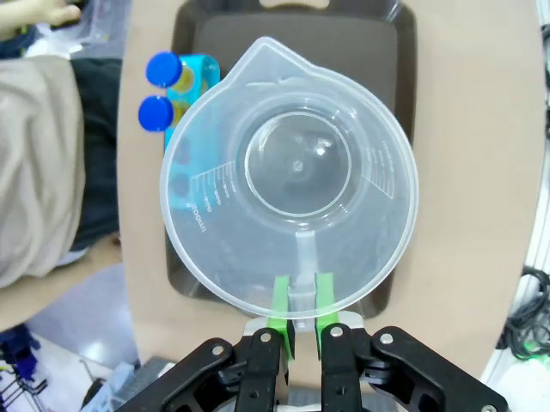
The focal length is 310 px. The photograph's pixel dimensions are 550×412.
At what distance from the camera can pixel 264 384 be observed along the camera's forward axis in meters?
0.082

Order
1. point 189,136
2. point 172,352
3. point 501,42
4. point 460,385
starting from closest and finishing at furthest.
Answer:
1. point 460,385
2. point 189,136
3. point 501,42
4. point 172,352

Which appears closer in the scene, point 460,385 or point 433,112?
point 460,385

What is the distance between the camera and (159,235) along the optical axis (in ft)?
1.362

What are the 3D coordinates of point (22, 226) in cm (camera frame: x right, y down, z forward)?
(-34.6, 2.1, 32.2)

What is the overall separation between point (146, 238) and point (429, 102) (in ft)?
1.365

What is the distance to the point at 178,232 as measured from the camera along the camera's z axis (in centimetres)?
11.1

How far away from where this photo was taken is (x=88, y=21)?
3.550 feet

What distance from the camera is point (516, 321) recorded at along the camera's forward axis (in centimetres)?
48.5

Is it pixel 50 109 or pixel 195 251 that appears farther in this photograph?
pixel 50 109

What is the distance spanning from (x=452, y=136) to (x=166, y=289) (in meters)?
0.444

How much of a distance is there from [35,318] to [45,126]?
2378 millimetres

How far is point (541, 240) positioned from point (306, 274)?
0.603 metres

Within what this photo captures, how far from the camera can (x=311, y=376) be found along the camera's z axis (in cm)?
43.4

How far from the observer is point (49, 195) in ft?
1.174

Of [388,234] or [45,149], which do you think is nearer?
[388,234]

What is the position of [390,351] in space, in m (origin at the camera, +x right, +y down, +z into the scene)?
(0.036, 0.045, 0.089)

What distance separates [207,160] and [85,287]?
76.10 inches

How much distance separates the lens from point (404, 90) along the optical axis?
0.315 metres

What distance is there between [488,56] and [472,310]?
351 mm

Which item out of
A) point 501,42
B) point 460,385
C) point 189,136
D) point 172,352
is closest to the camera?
point 460,385

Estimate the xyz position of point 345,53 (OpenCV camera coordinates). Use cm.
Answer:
(8.0, -18.4, 32.8)

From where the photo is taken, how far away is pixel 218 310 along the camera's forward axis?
0.430 m
